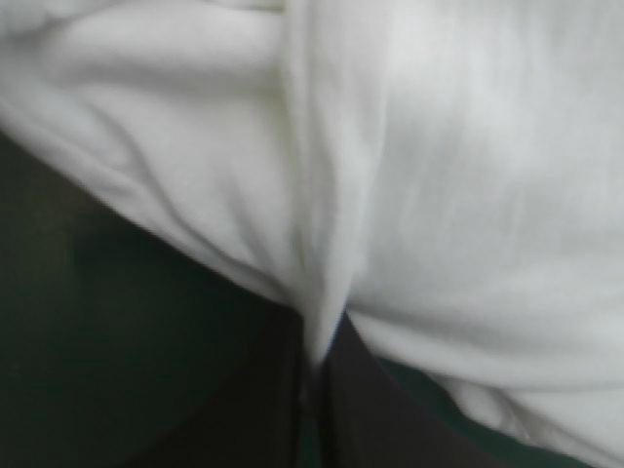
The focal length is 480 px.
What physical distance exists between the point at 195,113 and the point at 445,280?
0.06m

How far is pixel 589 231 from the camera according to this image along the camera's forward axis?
101 millimetres

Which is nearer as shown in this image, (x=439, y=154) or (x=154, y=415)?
(x=439, y=154)

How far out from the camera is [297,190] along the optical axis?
3.84 inches

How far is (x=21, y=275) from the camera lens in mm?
107

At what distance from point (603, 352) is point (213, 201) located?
0.09 metres

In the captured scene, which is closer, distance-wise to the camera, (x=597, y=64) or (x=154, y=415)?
(x=597, y=64)

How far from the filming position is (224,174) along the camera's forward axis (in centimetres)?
9.8

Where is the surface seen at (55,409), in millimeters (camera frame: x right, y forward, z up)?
(-62, 120, -49)

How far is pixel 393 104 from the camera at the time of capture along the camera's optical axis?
9.2 centimetres

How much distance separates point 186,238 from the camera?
102mm

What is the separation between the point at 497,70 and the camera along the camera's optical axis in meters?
0.09

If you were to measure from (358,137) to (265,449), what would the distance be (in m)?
0.06

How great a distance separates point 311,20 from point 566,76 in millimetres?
51

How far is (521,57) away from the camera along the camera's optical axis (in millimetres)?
94

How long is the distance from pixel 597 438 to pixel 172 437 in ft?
0.34

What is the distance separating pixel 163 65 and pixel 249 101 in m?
0.02

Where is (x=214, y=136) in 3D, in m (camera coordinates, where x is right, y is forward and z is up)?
(-0.019, 0.097, 0.015)

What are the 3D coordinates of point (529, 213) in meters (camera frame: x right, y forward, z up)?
(0.045, 0.099, -0.001)

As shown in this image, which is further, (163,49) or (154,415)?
(154,415)

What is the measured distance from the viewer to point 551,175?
0.321ft
